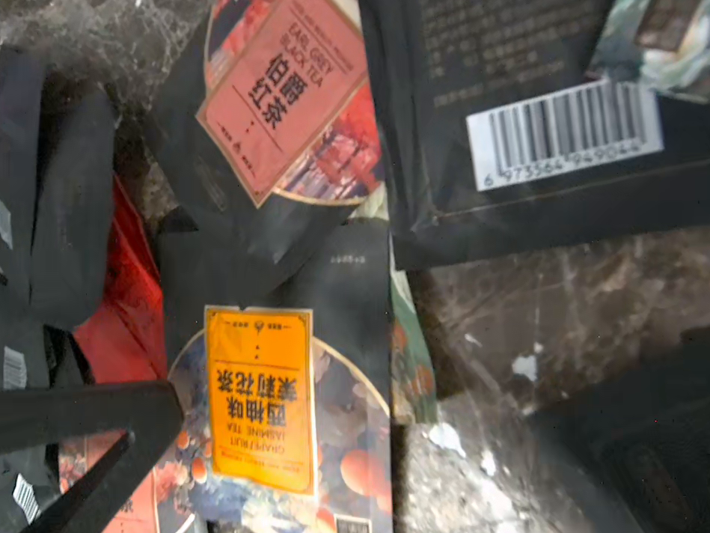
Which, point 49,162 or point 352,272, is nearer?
point 352,272

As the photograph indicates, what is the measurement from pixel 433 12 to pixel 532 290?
0.07m

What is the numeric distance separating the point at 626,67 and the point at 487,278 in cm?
4.9

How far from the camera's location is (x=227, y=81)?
0.15 m

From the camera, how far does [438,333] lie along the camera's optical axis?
0.437 feet

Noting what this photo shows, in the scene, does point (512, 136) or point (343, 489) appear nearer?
point (512, 136)

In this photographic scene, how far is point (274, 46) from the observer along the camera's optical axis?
14.3cm

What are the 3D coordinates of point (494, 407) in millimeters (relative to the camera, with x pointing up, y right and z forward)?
(-32, 33, 128)

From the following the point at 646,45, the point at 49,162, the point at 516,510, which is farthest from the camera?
the point at 49,162

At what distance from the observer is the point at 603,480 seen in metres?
0.12

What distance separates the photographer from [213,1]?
0.16 m

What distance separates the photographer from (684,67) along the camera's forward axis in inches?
4.11

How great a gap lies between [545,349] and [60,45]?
208 mm

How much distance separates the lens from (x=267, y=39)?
14.4cm

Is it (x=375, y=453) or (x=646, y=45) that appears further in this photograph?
(x=375, y=453)

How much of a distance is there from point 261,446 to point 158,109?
11.1 centimetres

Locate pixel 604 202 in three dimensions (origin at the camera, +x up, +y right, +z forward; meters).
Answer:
(0.012, 0.051, 0.113)

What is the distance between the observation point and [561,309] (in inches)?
4.73

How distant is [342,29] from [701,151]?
83 mm

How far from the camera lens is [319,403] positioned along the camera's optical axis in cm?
14.2

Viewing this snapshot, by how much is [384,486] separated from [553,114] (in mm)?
96

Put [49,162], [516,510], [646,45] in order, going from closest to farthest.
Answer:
[646,45]
[516,510]
[49,162]

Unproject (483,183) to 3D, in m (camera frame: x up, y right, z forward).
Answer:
(0.018, 0.029, 0.123)
